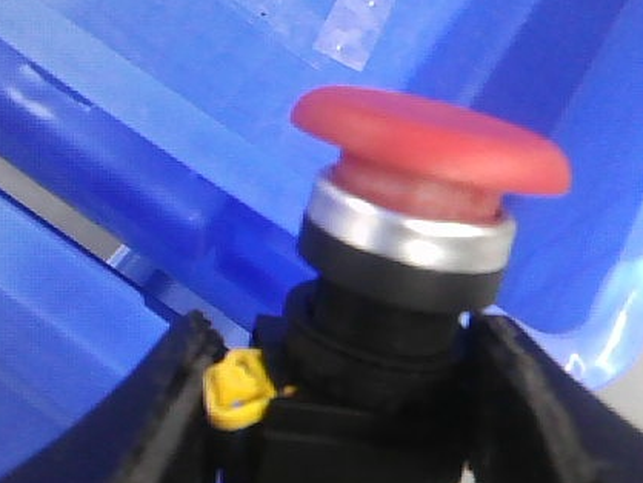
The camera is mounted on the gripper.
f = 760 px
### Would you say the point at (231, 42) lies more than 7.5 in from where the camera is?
Yes

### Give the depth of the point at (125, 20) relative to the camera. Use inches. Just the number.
15.4

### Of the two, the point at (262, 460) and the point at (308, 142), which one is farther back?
point at (308, 142)

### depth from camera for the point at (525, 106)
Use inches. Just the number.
16.3

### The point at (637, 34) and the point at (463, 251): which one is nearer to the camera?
point at (463, 251)

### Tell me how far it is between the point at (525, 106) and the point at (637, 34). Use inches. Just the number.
2.7

